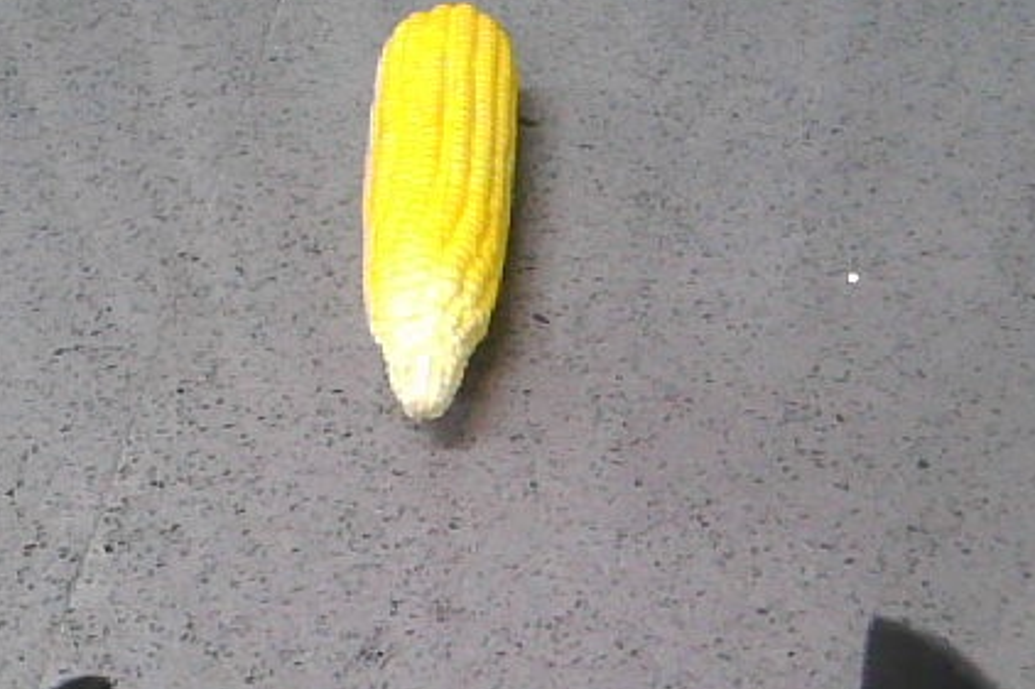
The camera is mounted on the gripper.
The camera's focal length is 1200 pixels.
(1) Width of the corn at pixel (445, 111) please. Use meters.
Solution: 0.046 m
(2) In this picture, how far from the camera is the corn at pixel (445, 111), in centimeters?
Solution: 39.5 cm
